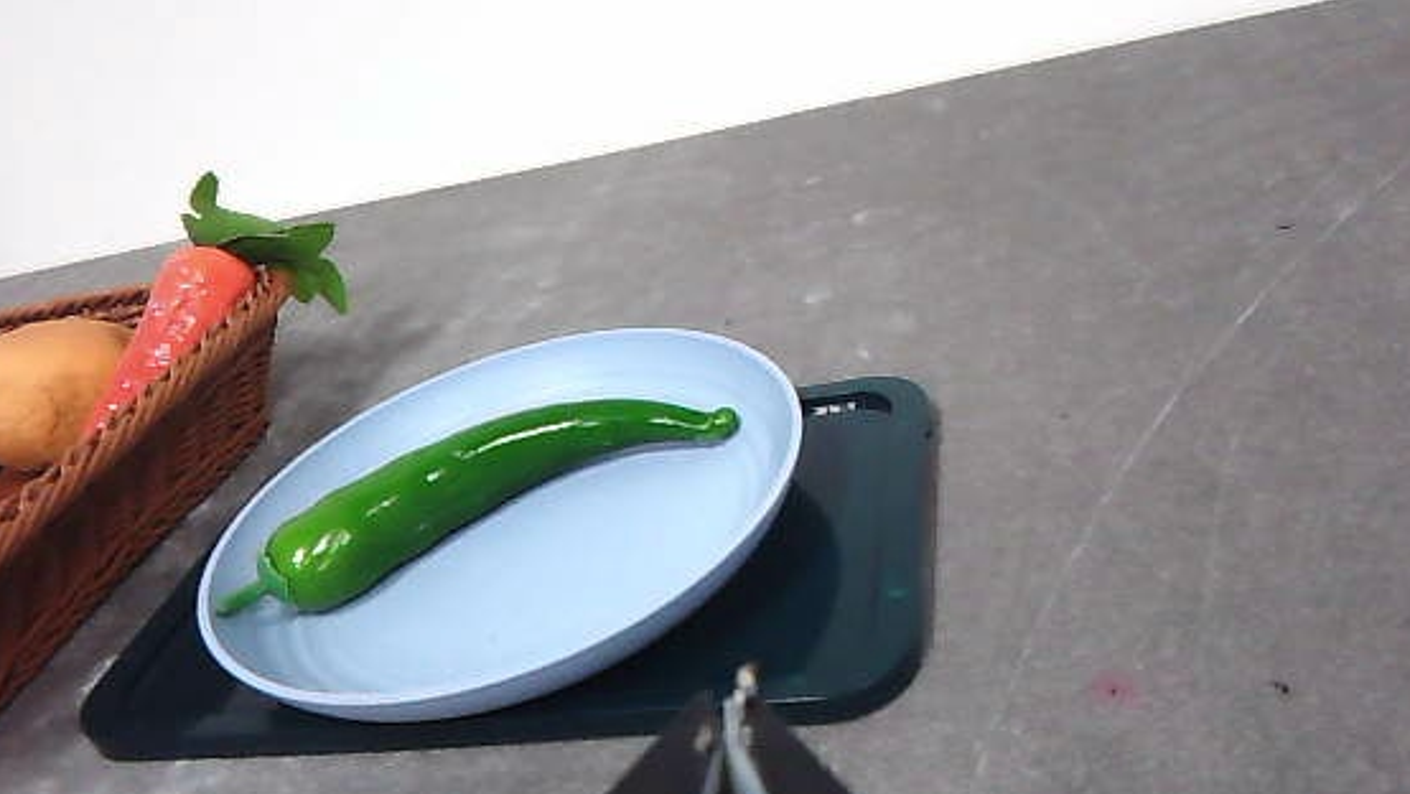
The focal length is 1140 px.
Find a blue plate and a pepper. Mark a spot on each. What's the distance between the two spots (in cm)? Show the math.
Blue plate: pixel (566, 581), depth ≈ 35.6 cm
Pepper: pixel (339, 545), depth ≈ 36.2 cm
Offset in the image plane ≈ 7.3 cm
Depth offset = 36.2 - 35.6 = 0.6 cm
Distance = sqrt(offset in the image plane^2 + depth offset^2) = sqrt(7.3^2 + 0.6^2) = 7.3 cm
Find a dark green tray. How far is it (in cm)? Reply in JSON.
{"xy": [825, 606], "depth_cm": 32.1}
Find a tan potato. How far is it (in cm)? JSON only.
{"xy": [19, 393], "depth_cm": 46.6}
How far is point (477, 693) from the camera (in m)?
0.30
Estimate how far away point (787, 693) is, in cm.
29.3
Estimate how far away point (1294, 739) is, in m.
0.25
